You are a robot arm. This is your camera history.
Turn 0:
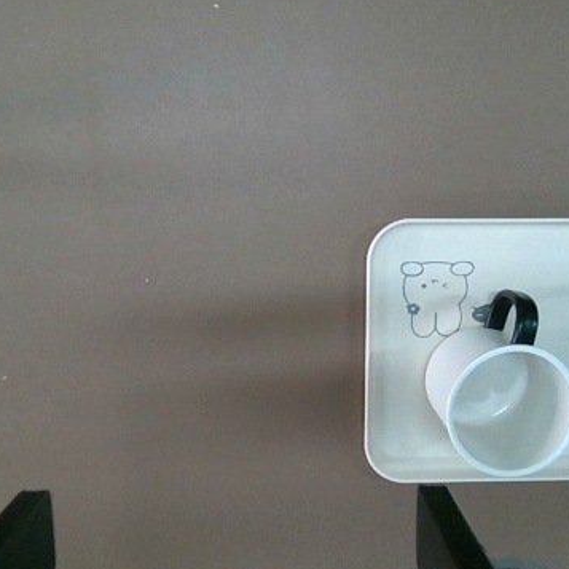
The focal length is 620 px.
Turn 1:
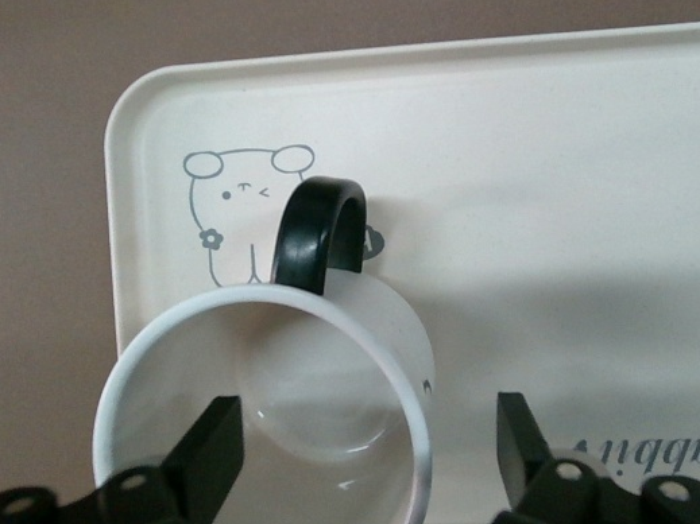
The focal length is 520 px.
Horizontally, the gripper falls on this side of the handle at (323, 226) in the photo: right
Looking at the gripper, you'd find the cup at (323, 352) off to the left in this shot.
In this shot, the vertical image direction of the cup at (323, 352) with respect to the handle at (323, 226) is down.
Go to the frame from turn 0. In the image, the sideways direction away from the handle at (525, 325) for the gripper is left.
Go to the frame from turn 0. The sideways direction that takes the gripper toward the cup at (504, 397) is right.
